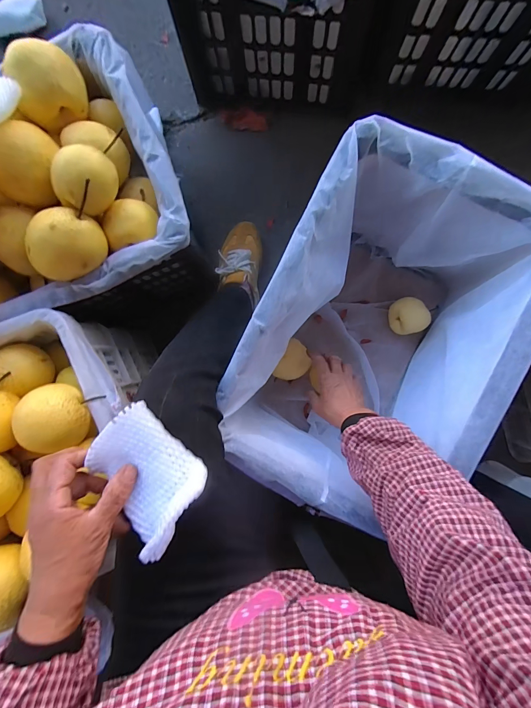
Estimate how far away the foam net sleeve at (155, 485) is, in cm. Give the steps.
Opposite edges: (87, 449), (173, 535)
Actual span: about 10.8 cm
Span in the image = sqrt((173 - 87)^2 + (535 - 449)^2) = 122 px
Focal length: about 320 px
Depth = focal length * actual span / span in the image = 320 * 10.8 / 122 = 28.3 cm
